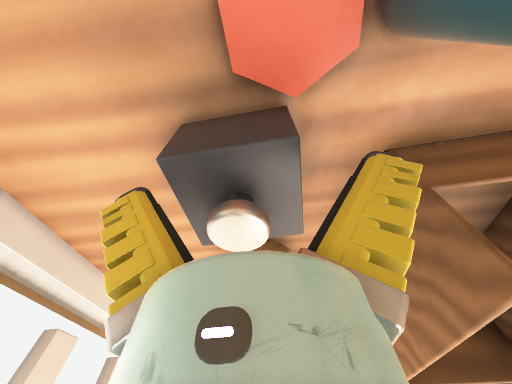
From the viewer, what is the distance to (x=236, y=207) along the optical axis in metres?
0.118

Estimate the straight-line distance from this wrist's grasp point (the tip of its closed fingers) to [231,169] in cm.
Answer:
2.6

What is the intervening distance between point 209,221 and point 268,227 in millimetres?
36

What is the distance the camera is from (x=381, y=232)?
6.4cm

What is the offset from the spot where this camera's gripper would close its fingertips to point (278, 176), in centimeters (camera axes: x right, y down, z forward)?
(1.5, -1.0, 1.8)

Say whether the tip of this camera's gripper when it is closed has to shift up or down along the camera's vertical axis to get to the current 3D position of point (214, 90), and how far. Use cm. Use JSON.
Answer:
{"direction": "up", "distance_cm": 7.8}

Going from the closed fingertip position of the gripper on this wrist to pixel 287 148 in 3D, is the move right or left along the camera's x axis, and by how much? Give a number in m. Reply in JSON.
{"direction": "right", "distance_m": 0.019}

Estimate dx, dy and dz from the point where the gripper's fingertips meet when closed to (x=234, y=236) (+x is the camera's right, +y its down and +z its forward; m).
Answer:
(-0.013, 0.027, 0.010)

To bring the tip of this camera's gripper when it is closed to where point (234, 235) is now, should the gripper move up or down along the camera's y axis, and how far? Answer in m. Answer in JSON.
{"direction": "down", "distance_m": 0.027}

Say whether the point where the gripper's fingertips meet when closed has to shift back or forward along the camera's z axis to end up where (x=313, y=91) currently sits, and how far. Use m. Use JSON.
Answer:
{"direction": "forward", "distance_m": 0.041}

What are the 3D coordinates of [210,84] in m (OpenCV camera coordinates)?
(-0.034, -0.081, 0.156)

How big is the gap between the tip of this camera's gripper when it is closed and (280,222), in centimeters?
5.5

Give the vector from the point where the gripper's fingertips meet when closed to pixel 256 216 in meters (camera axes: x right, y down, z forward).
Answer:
(0.001, 0.014, 0.001)

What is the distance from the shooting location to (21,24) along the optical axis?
0.133 m

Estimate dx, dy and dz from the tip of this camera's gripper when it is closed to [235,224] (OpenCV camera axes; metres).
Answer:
(-0.012, 0.019, 0.003)

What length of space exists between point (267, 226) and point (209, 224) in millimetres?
35

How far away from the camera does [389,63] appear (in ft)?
0.487

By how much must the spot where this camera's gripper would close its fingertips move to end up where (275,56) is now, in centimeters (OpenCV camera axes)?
(1.3, -8.7, 1.4)

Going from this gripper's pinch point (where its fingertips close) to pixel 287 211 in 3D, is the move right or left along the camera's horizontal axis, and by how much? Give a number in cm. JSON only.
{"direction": "right", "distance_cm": 2.4}

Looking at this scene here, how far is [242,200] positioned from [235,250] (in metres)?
0.037
